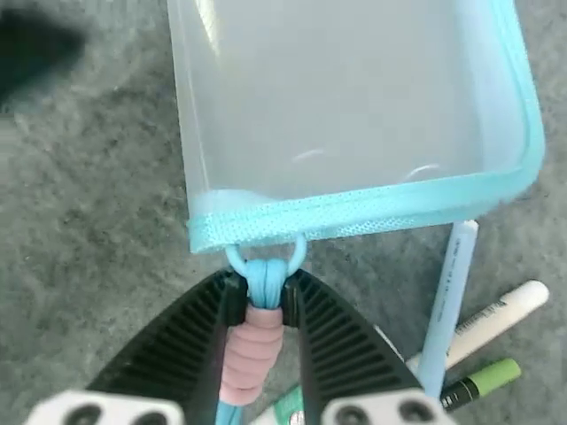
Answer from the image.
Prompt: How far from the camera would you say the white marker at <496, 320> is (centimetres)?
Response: 18.7 cm

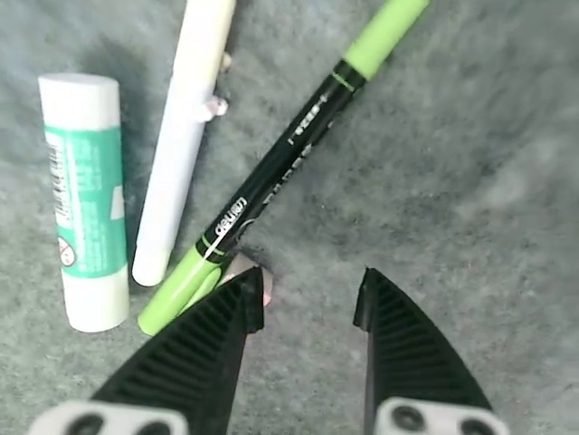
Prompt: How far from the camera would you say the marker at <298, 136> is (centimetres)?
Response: 12.6 cm

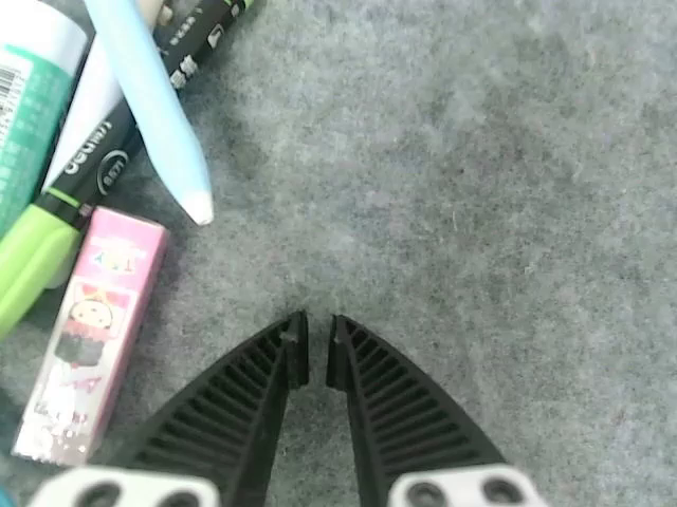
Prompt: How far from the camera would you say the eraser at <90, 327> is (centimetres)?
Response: 11.6 cm

